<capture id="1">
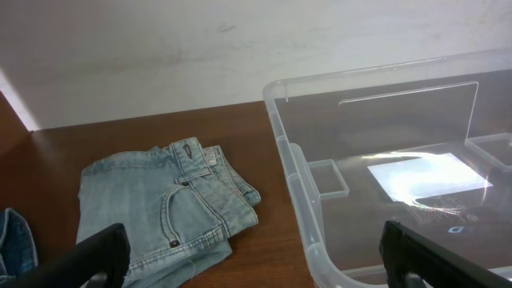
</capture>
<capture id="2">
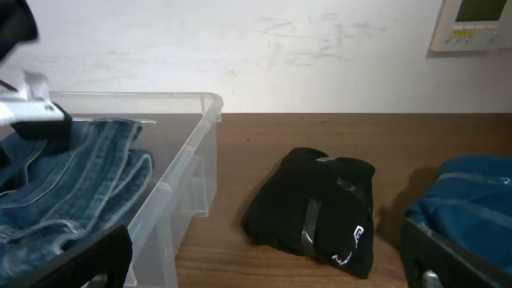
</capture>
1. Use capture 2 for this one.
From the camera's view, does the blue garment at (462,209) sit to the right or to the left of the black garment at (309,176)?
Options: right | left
right
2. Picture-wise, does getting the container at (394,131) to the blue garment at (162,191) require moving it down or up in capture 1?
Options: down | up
down
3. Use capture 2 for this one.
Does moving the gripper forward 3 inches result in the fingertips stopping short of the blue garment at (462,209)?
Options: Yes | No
Yes
